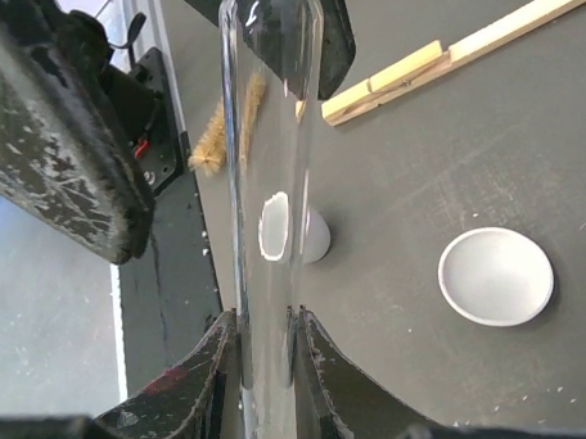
**Question:** narrower than 3.5 centimeters, the small white round dish at <495, 275>? Return a boolean.
**Answer:** false

**Question:** From the camera's point of view, which is nearer: the small white round dish at <495, 275> or the wooden stick at <373, 93>?
**Answer:** small white round dish

**Question:** The small white round dish at <495, 275> from the wooden stick at <373, 93>, distance? (Unit: cm)
**Answer:** 14.7

